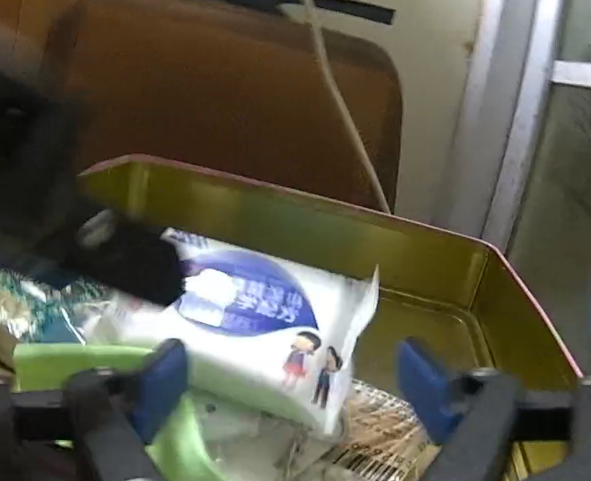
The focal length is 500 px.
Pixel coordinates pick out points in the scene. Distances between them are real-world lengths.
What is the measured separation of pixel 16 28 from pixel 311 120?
33.3cm

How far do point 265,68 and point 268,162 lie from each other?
91 mm

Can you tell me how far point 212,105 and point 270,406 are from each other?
35.5 cm

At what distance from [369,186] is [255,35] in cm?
18.4

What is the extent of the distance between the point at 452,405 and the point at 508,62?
502mm

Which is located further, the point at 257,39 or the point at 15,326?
the point at 257,39

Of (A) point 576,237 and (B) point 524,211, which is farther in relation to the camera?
(B) point 524,211

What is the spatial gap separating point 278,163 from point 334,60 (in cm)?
11.6

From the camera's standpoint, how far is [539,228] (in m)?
0.467

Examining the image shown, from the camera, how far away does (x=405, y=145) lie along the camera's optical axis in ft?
1.824

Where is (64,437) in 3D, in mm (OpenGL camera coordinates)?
(-43, -37, -83)

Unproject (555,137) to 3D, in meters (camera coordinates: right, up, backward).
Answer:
(0.260, 0.101, -0.451)

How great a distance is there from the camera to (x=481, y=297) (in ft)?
1.198

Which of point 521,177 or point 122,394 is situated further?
point 521,177

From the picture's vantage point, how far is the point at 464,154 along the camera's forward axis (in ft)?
1.769

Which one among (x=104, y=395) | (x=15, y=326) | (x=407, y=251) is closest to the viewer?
(x=104, y=395)

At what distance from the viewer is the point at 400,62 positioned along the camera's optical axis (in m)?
0.524

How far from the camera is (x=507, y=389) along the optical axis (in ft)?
0.290

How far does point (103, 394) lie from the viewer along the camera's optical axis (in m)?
0.084

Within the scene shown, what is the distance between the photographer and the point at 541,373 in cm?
23.8

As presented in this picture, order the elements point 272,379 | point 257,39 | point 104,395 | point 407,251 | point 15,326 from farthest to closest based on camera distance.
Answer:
point 257,39 > point 407,251 > point 15,326 > point 272,379 > point 104,395

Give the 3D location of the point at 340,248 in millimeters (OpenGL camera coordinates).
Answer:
(36, -6, -401)

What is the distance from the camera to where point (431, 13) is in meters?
0.509
